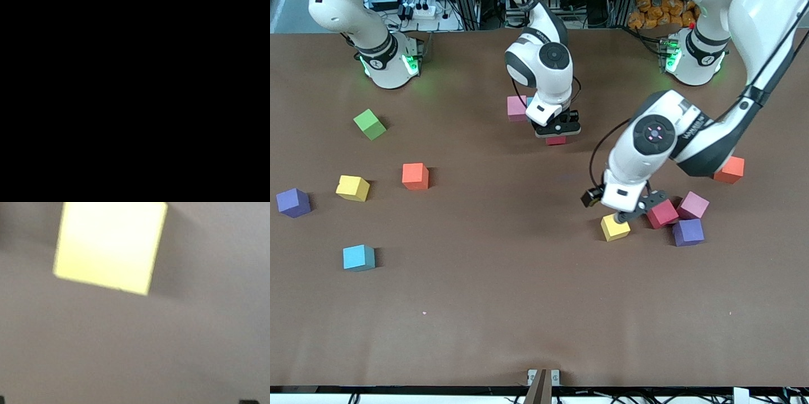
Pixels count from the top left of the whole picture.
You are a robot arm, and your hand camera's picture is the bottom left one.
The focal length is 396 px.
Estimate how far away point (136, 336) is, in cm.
33.0
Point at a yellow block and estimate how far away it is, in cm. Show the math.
Pixel: (110, 236)
Edges: (59, 225), (159, 246)
Size in the image = sqrt((159 - 59)^2 + (246 - 225)^2) = 102 px
True size: about 6.3 cm
Distance from the camera = focal length * true size / size in the image = 396 * 6.3 / 102 = 24.5 cm
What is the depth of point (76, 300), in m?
0.32
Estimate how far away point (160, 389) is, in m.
0.34
